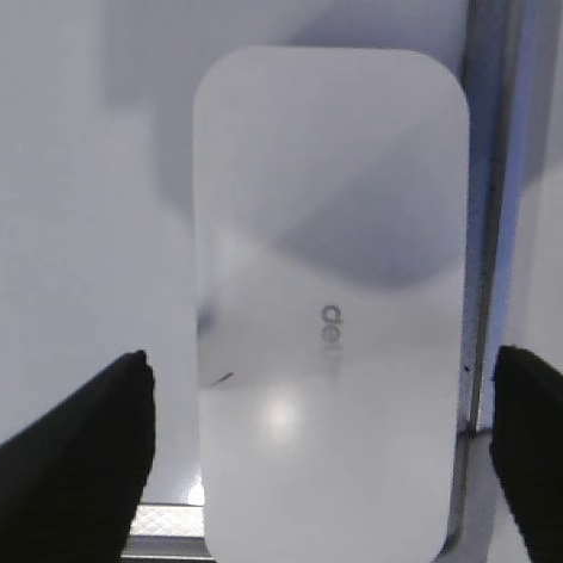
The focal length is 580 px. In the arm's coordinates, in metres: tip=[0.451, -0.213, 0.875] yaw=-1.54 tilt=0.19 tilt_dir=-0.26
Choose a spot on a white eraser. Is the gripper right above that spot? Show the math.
White eraser: at (332, 239)
Going straight down, the gripper lands at: (316, 354)
Gap right in the picture ≈ 0.004 m
Gap up in the picture ≈ 0.027 m
Picture right, in the arm's axes = (cos(yaw), sin(yaw)) = (cos(-1.54), sin(-1.54)) = (0.031, -1.000)
Picture up, in the arm's axes = (-sin(yaw), cos(yaw)) = (1.000, 0.031)
Move = gap right × picture right + gap up × picture up = 0.004 × (0.031, -1.000) + 0.027 × (1.000, 0.031) = (0.027, -0.003) m
Goal = tip + move = (0.451, -0.213) + (0.027, -0.003) = (0.478, -0.216) m
Length of the move = √(0.027² + (-0.003)²) = 0.027 m
Lined up (within 0.02 m)? 0.027 ≥ 0.02, so no
